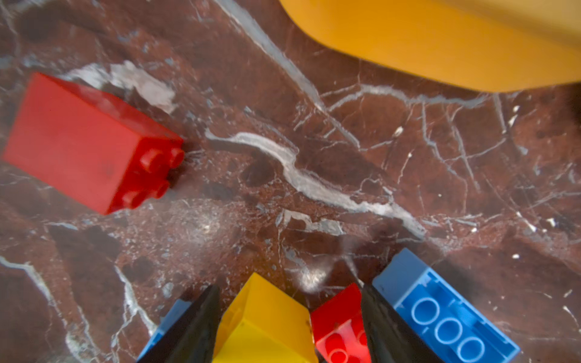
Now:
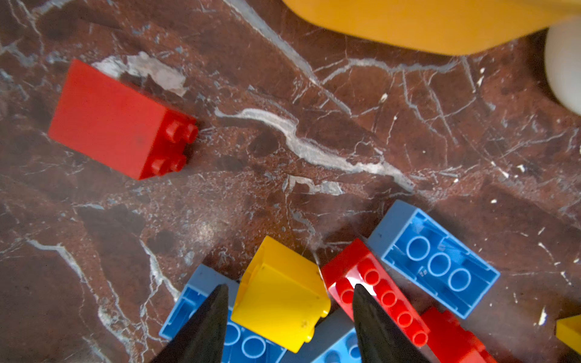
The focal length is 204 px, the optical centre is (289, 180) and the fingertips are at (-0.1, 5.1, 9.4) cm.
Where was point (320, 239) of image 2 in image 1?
[314, 281]
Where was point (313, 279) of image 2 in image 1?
[300, 332]
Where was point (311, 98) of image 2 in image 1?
[315, 125]
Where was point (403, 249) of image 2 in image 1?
[408, 310]
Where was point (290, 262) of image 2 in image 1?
[276, 310]
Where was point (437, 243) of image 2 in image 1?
[448, 305]
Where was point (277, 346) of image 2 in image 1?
out of view
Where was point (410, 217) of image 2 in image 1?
[420, 277]
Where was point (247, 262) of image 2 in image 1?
[231, 299]
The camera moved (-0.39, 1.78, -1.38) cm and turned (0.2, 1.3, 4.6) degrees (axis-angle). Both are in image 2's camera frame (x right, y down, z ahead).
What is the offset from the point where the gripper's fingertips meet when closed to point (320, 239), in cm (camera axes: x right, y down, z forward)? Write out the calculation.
Same point in image 1: (314, 281)
Lens distortion: small
Without the rotation = (314, 281) rotated by (-0.2, -1.3, -4.6) degrees = (317, 279)
Disparity in y = 279 - 239 = 40 px
Pixels from centre = 279 - 180 = 99 px
Depth = (focal length * move down - pixels from centre * move ahead) / disparity = (204 * 1.78 - 99 * (-1.38)) / 40 = (363.12 - (-136.62)) / 40 = 499.74 / 40 = 12.5 cm
Right of the camera: about 1.9 cm
Down from the camera: about 3.4 cm
From the fingertips = (right, down, depth) - fingertips = (1.9, 3.4, 12.5) - (-0.1, 5.1, 9.4) = (2.0, -1.7, 3.1) cm
Would the fingertips close on that exact spot? no
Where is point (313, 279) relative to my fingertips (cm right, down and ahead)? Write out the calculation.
Same point in image 1: (300, 332)
Lens distortion: small
Without the rotation = (300, 332) rotated by (-0.2, -1.3, -4.6) degrees = (308, 332)
Disparity in y = 332 - 279 = 53 px
Pixels from centre = 332 - 180 = 152 px
Depth = (focal length * move down - pixels from centre * move ahead) / disparity = (204 * 1.78 - 152 * (-1.38)) / 53 = (363.12 - (-209.76)) / 53 = 572.88 / 53 = 10.8 cm
Right of the camera: about 1.3 cm
Down from the camera: about 4.9 cm
From the fingertips = (right, down, depth) - fingertips = (1.3, 4.9, 10.8) - (-0.1, 5.1, 9.4) = (1.4, -0.2, 1.4) cm
Would the fingertips close on that exact spot? maybe
